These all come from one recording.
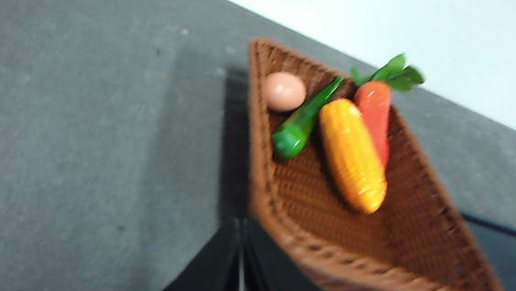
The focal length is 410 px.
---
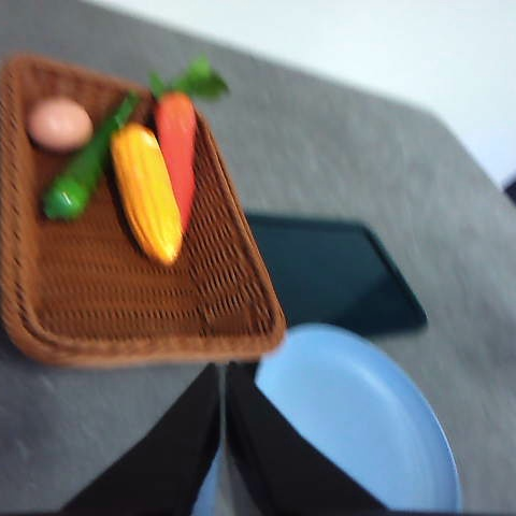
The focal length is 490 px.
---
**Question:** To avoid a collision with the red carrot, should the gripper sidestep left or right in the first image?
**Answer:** left

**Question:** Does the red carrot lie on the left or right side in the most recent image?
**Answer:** left

